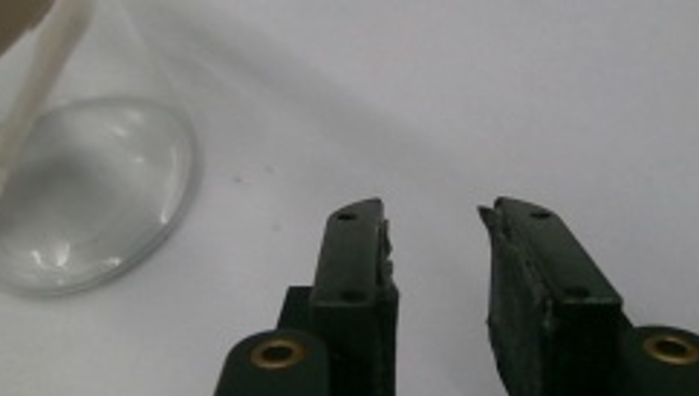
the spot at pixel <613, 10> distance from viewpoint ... 20.7 centimetres
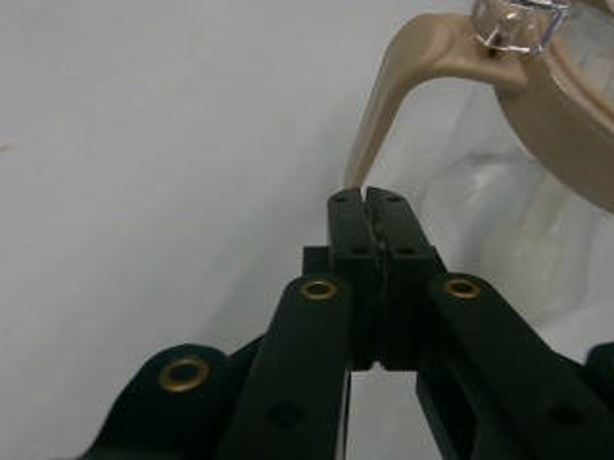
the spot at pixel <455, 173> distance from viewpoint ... 18.5 centimetres
